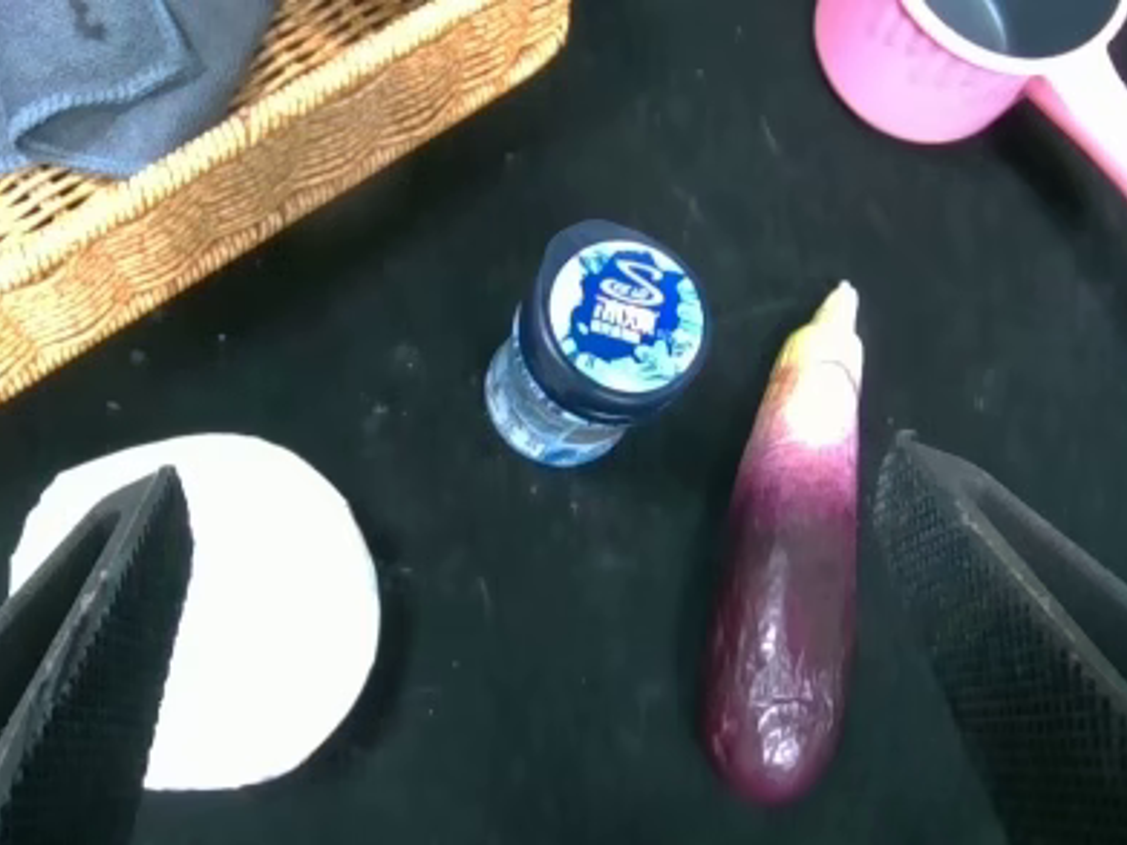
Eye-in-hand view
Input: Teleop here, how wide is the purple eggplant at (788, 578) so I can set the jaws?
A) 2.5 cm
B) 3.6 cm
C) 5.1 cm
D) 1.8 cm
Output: B) 3.6 cm
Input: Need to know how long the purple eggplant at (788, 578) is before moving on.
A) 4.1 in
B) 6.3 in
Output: B) 6.3 in
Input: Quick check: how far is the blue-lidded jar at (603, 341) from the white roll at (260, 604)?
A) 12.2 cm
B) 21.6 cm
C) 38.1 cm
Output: A) 12.2 cm
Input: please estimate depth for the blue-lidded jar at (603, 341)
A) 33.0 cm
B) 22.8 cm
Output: B) 22.8 cm
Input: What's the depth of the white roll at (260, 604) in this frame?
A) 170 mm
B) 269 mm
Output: B) 269 mm
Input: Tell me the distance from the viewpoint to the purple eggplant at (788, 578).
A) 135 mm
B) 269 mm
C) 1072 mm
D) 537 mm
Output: B) 269 mm
